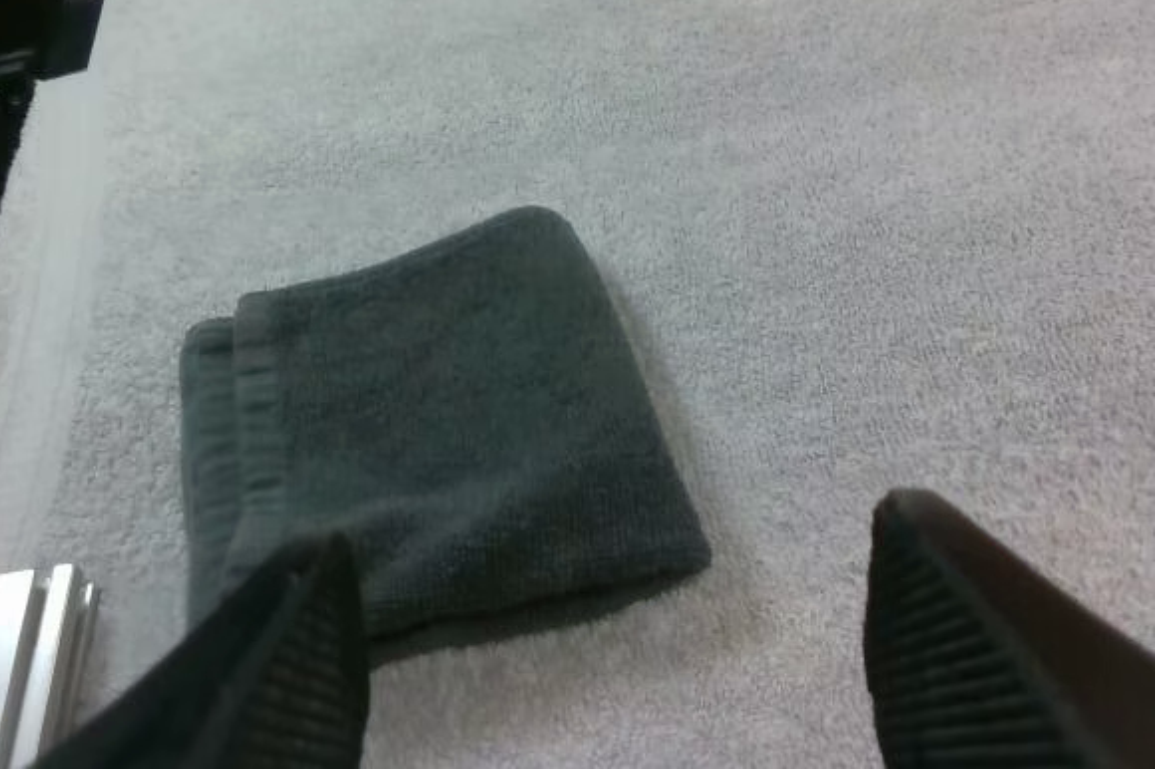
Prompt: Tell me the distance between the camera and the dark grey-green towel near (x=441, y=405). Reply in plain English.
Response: I'd say 14 inches.

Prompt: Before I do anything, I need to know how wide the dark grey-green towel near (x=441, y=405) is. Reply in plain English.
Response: Around 5 inches, I'd say.

